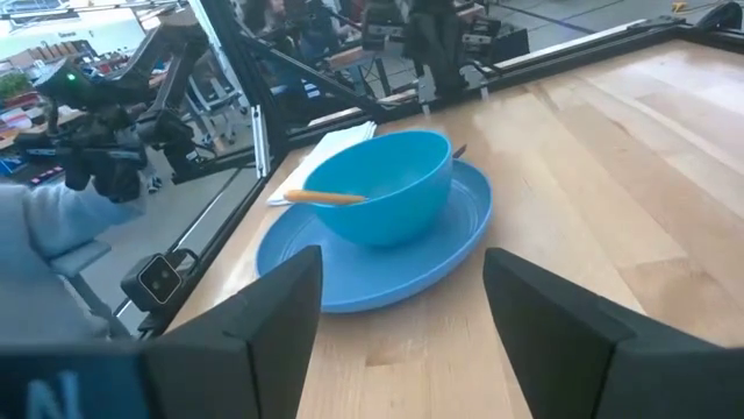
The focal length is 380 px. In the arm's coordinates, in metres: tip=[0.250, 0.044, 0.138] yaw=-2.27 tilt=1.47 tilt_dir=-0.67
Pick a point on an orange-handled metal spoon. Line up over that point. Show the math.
Orange-handled metal spoon: pixel (298, 196)
Going straight down, the gripper lands: below the image
Gap right in the image ≈ -0.075 m
Gap up in the image ≈ 0.154 m
Image right, in the arm's axes = (cos(yaw), sin(yaw)) = (cos(-2.27), sin(-2.27)) = (-0.644, -0.765)
Image up, in the arm's axes = (-sin(yaw), cos(yaw)) = (0.765, -0.644)
Move = gap right · image right + gap up · image up = -0.075 · (-0.644, -0.765) + 0.154 · (0.765, -0.644) = (0.166, -0.042) m
Target = tip + move = (0.250, 0.044) + (0.166, -0.042) = (0.416, 0.002) m
Length of the move = √(0.166² + (-0.042)²) = 0.171 m
Lined up before the move (within 0.02 m)? 0.171 ≥ 0.02, so no
